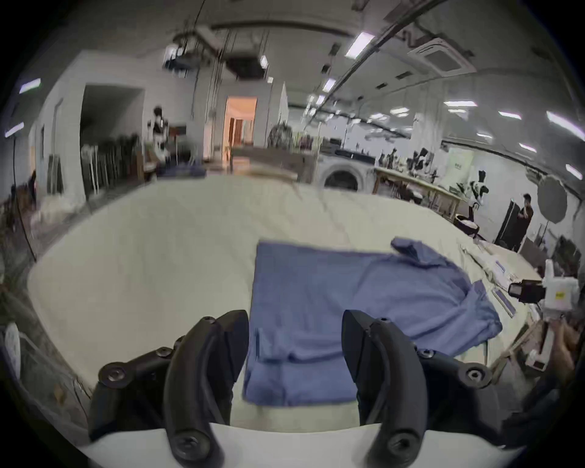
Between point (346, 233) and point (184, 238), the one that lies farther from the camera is point (346, 233).
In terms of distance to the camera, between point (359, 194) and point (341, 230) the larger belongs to point (359, 194).
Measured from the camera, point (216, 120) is 4949 mm away.
